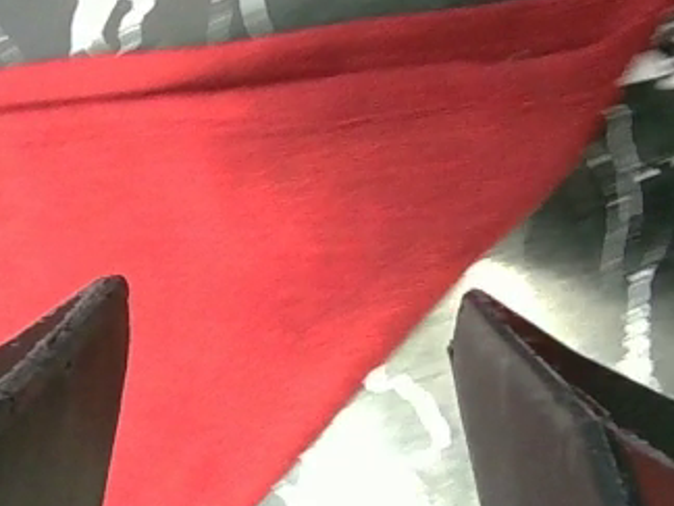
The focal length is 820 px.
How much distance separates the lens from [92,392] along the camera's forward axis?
12.5 cm

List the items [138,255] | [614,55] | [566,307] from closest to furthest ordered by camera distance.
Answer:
[614,55]
[566,307]
[138,255]

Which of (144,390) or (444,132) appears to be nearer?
(444,132)

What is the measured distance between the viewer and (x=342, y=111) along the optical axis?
0.569ft

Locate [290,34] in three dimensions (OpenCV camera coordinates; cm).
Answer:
(-1.0, -4.8, 17.6)

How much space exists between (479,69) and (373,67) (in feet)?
0.075

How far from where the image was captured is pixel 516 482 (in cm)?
11.0

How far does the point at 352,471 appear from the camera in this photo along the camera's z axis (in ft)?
0.677

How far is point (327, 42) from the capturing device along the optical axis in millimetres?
172

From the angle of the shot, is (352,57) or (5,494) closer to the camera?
(5,494)

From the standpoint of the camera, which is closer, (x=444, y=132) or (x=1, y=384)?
(x=1, y=384)

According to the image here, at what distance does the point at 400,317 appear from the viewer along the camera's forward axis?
0.595 ft

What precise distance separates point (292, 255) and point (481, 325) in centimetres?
6.8

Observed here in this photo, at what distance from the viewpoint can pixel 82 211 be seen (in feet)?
0.724

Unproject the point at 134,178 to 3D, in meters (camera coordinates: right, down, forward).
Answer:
(-0.053, -0.019, 0.208)

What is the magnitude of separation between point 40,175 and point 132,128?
4.0cm

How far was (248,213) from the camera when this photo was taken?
0.192 meters

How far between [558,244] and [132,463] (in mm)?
141

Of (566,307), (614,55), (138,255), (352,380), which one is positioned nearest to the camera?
(614,55)

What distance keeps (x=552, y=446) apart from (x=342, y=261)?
0.304 feet

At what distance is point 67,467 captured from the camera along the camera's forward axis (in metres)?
0.112

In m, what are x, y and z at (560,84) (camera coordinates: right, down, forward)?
(0.041, -0.031, 0.152)
